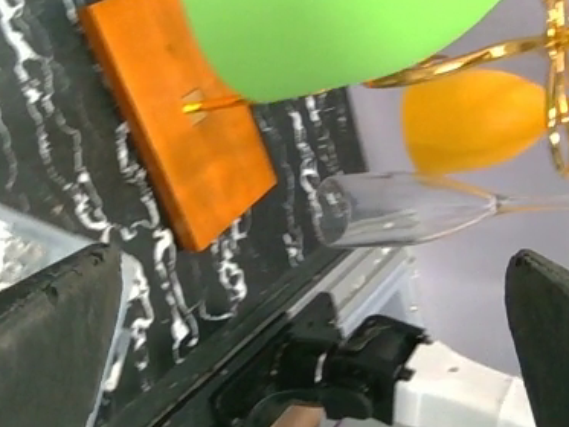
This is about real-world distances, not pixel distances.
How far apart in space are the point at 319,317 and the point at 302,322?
34 millimetres

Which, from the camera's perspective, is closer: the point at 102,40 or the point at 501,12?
the point at 102,40

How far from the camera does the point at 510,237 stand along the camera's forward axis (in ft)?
2.59

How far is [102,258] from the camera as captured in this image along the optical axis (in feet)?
0.46

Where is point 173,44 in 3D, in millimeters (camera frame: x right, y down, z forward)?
(-90, -137, 536)

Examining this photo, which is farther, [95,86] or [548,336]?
[95,86]

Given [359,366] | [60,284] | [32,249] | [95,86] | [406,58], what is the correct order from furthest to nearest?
[359,366]
[95,86]
[32,249]
[406,58]
[60,284]

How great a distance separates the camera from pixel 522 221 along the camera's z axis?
772mm

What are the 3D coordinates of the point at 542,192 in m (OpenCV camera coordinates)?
(0.295, -0.024, 0.739)

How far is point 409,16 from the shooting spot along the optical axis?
0.21 meters

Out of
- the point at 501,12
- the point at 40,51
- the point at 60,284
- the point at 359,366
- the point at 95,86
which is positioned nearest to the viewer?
the point at 60,284

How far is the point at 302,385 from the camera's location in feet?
2.02

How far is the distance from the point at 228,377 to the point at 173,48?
0.966 feet

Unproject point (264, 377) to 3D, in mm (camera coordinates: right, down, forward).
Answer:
(-18, 153, 630)

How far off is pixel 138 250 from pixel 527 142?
312 millimetres

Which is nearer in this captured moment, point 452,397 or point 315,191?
point 452,397

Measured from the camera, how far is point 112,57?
0.49 m

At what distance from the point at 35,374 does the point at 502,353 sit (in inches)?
33.00

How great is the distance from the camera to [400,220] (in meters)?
0.47

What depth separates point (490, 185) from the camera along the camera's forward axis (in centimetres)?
77.0

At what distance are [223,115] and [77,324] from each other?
18.45 inches

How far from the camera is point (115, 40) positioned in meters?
0.49

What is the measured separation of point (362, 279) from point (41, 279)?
27.41 inches
